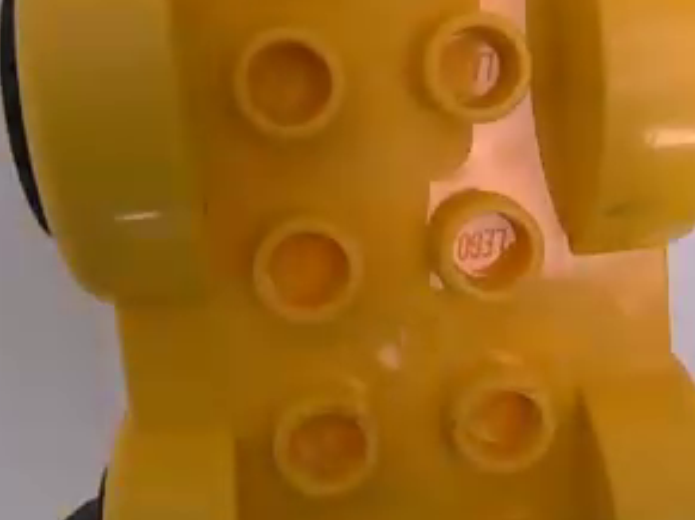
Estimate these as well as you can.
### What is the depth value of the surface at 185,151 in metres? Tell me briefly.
Somewhere near 0.071 m.

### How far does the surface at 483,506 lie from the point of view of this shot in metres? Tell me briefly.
0.084 m from the camera.

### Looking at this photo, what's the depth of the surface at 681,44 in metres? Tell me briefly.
Estimated at 0.069 m.

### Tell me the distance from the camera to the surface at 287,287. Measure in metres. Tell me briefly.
Estimated at 0.081 m.

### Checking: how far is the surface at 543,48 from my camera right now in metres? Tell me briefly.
It's roughly 0.076 m from the lens.

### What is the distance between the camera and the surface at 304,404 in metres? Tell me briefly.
Close to 0.082 m.

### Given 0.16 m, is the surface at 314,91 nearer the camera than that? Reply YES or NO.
YES.

